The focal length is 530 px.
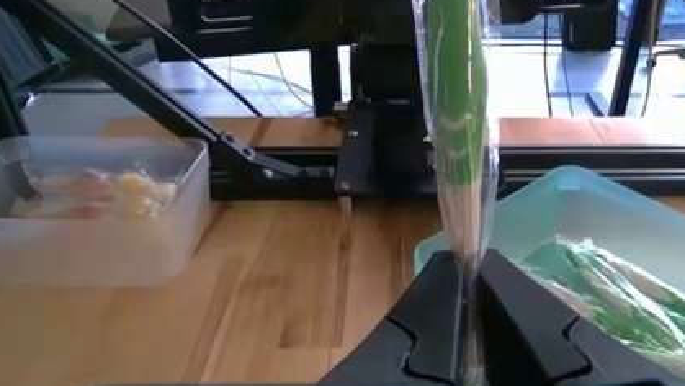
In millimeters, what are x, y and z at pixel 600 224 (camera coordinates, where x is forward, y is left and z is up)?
(410, -212, -27)

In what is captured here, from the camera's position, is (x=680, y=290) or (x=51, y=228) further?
(x=51, y=228)

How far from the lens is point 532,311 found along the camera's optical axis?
73 mm

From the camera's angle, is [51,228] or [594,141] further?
[594,141]

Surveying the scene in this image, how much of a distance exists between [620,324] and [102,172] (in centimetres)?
39.3

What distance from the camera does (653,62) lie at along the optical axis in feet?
9.423

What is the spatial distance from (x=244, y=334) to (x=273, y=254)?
0.284 feet

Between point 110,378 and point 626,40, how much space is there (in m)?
2.472

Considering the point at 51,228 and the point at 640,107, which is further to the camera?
the point at 640,107

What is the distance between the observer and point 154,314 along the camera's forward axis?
40.8 cm

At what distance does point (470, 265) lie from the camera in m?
0.092

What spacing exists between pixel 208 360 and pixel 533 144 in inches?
15.44

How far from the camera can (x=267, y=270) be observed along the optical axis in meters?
0.438

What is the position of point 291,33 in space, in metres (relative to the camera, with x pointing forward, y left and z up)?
(0.221, 0.020, 0.065)

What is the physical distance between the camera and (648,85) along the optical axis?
8.766 ft

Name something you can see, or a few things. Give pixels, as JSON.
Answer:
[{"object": "clear wrapper", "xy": [450, 79]}]

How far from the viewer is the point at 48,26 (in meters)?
0.454

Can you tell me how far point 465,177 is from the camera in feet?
0.322
